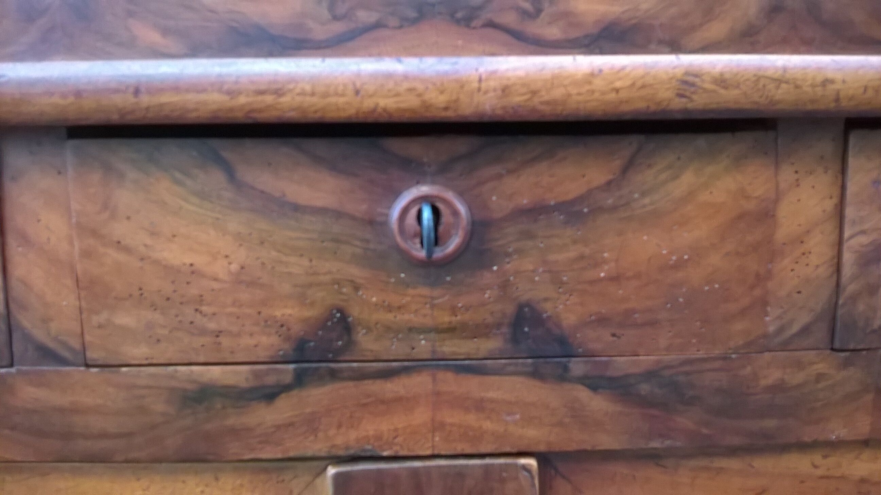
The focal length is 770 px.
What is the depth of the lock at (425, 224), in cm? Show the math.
Endpoints: (388, 223), (471, 223)
Actual span ≈ 3.7 cm
Span in the image = 471 - 388 = 83 px
Distance = focal length × actual span / span in the image = 770 × 3.7 / 83 = 34.3 cm
